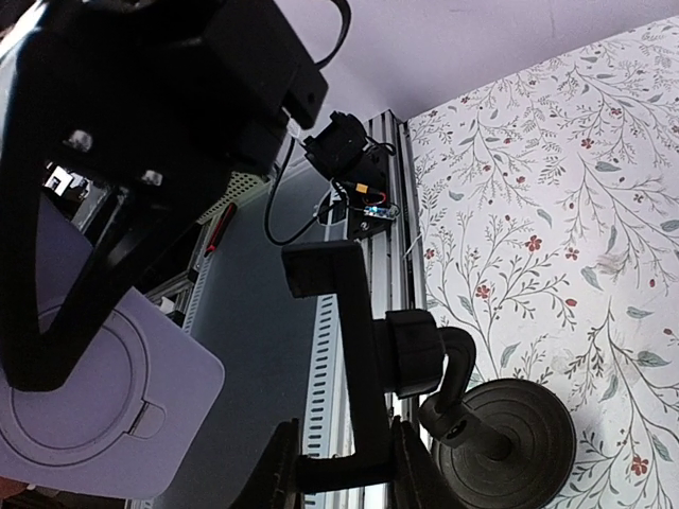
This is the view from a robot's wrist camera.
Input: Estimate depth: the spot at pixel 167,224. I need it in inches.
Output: 3.3 inches
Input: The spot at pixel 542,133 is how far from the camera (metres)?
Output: 0.421 metres
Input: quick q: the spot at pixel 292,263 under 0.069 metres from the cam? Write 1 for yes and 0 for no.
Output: 0
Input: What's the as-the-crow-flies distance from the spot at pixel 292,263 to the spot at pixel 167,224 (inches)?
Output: 1.6 inches
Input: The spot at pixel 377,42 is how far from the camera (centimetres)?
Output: 58.1 centimetres
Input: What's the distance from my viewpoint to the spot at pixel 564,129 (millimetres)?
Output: 400 millimetres
